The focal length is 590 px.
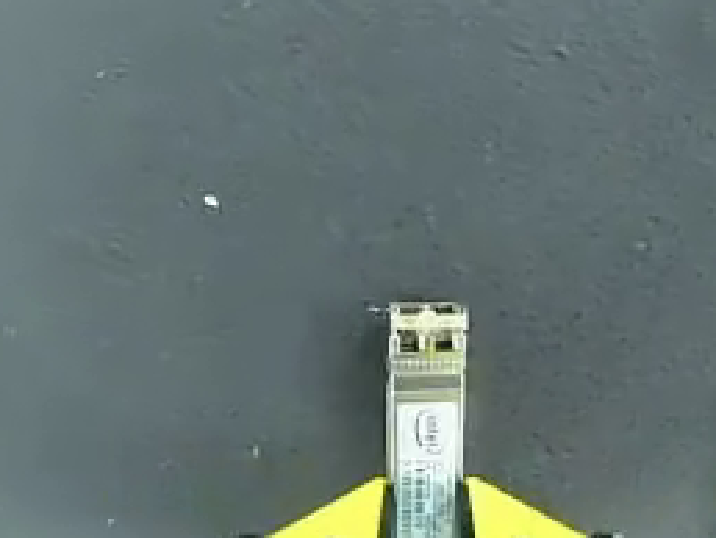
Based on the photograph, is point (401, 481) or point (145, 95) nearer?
point (401, 481)

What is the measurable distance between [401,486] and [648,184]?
0.253 ft

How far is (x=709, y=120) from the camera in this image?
106 mm

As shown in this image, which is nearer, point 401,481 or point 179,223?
point 401,481

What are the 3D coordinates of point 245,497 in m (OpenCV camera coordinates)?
(-0.025, 0.049, 0.118)

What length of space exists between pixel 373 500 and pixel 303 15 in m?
0.099

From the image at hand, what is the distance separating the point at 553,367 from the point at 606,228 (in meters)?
0.030

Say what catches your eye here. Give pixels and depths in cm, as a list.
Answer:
- optical module [425, 445]: 10.1 cm

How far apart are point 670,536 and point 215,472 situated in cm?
10.1

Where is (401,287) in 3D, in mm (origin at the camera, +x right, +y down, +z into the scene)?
(8, 4, 114)

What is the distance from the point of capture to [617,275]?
0.108 m

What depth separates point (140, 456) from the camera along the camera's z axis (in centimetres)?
12.2

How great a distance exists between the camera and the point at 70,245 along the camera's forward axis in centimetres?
12.5

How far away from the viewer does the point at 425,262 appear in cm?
11.4

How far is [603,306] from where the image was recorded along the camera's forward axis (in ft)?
0.356

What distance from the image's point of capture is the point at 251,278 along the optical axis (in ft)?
0.389

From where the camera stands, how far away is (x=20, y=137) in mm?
128
